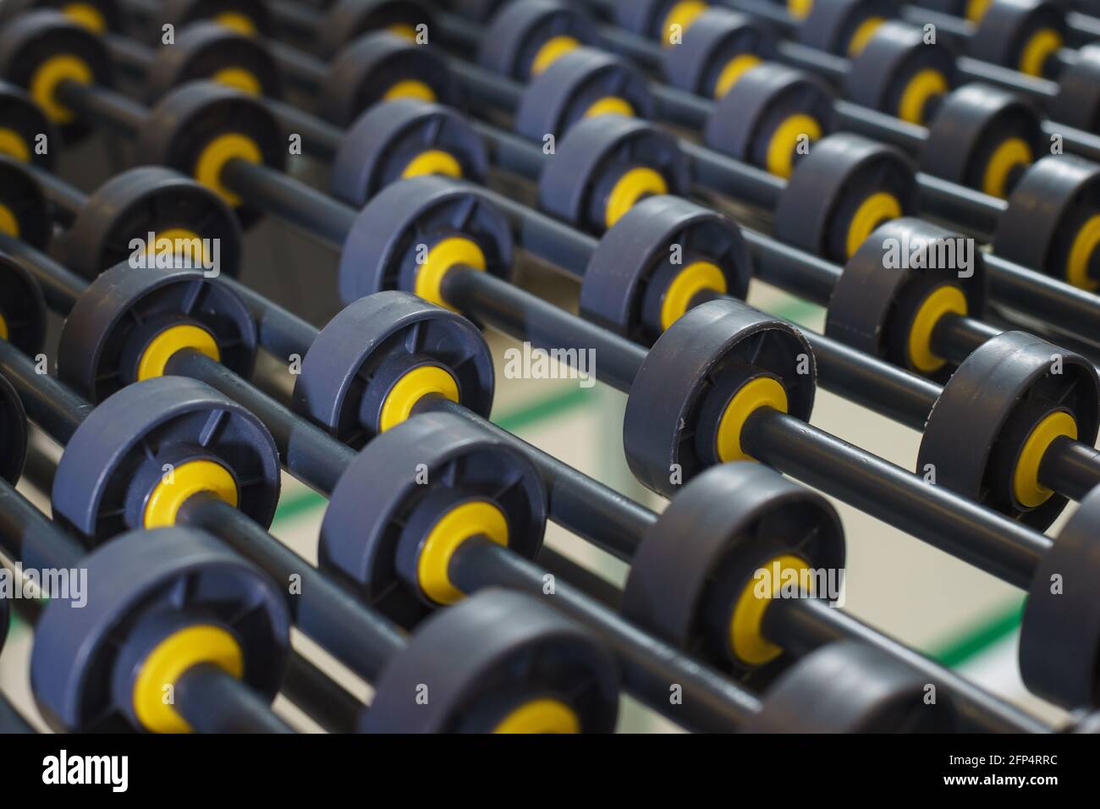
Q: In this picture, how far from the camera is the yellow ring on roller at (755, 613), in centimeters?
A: Depth: 43.5 cm.
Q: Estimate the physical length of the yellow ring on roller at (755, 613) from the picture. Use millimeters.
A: Probably 24 mm.
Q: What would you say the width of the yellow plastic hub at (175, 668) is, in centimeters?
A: About 2.5 cm, judging by the image.
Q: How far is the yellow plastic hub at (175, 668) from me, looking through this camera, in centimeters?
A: Depth: 41.6 cm.
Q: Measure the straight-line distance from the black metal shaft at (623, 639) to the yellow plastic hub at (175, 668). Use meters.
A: 0.090 m or so.
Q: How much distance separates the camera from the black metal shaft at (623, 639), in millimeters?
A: 424 mm, roughly.
